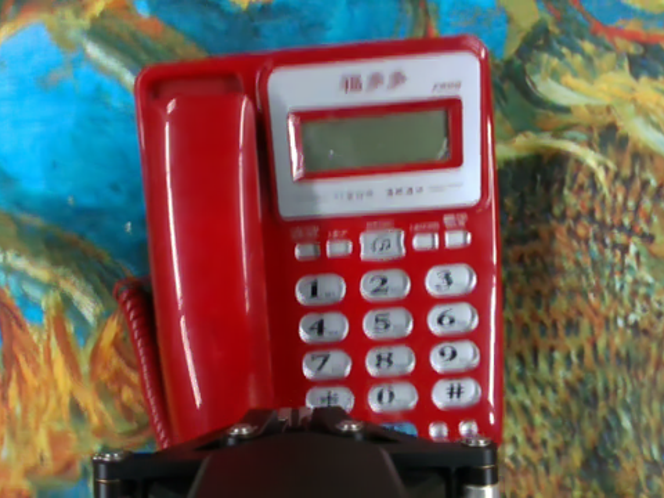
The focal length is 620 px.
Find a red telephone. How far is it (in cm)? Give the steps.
Location: (317, 147)
Opposite edges: (149, 245), (498, 238)
Apparent span = sqrt((498 - 149)**2 + (245 - 238)**2) = 349 px
True span ~ 15.9 cm
Distance from the camera = focal length * true span / apparent span = 620 * 15.9 / 349 = 28.2 cm
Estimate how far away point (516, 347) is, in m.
0.33
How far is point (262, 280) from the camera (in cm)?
27.6
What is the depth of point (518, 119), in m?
0.33
